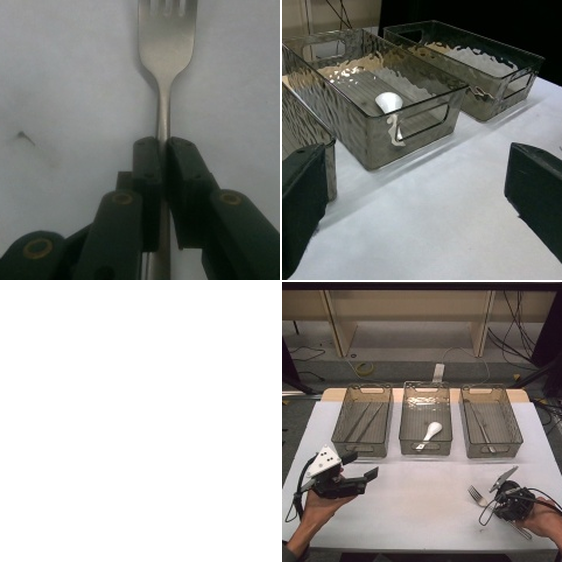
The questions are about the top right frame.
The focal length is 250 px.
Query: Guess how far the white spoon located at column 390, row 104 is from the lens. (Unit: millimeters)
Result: From the lens, the white spoon located at column 390, row 104 is about 375 millimeters away.
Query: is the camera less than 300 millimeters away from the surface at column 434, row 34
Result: No.
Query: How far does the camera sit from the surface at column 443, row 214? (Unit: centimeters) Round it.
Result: The estimated depth of the surface at column 443, row 214 from the camera is 26 centimeters.
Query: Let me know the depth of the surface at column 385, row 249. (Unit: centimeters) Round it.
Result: Seen from the camera, the surface at column 385, row 249 lies at a depth of 22 centimeters.
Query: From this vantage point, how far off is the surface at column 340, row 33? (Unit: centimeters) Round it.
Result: The z-distance from the camera to the surface at column 340, row 33 is 44 centimeters.
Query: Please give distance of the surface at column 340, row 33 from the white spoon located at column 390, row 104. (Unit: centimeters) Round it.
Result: The distance from the surface at column 340, row 33 to the white spoon located at column 390, row 104 is 18 centimeters.
